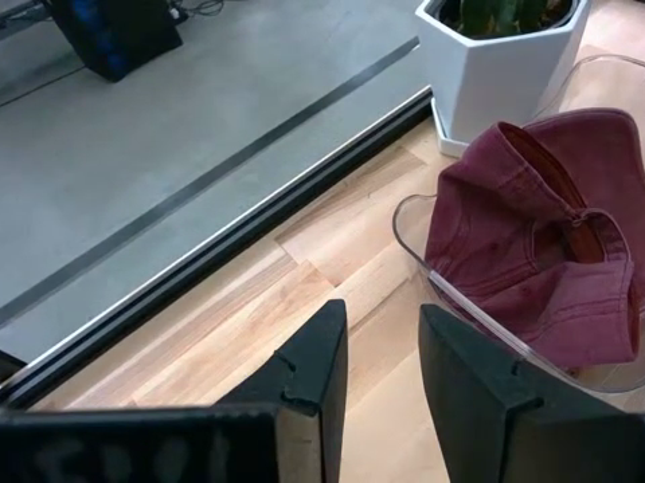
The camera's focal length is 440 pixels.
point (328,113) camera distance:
2.047 m
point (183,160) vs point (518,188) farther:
point (183,160)
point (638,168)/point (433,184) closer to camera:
point (638,168)
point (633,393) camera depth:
0.285 m
